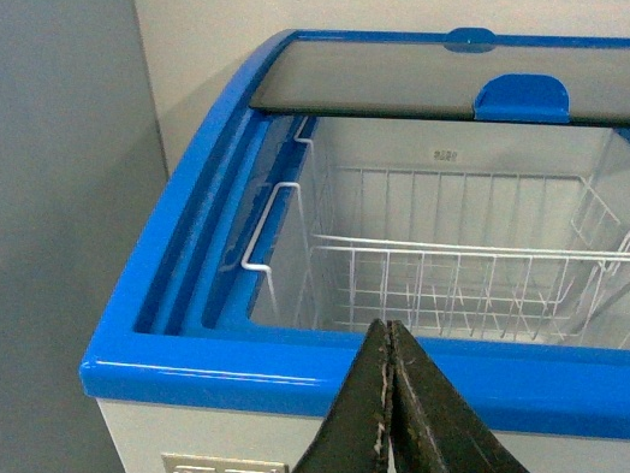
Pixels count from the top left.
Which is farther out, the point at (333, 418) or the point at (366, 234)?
the point at (366, 234)
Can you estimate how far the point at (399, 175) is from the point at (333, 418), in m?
0.686 meters
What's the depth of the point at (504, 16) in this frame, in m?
0.668 meters
